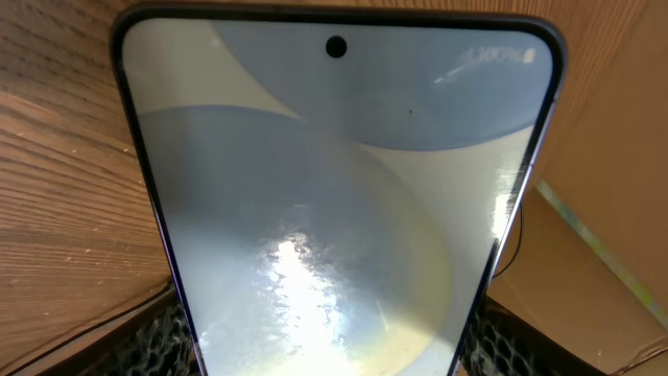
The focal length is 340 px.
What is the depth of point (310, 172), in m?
0.068
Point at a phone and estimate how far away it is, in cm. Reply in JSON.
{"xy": [337, 125], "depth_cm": 6.3}
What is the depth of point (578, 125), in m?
0.558
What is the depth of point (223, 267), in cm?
8.1
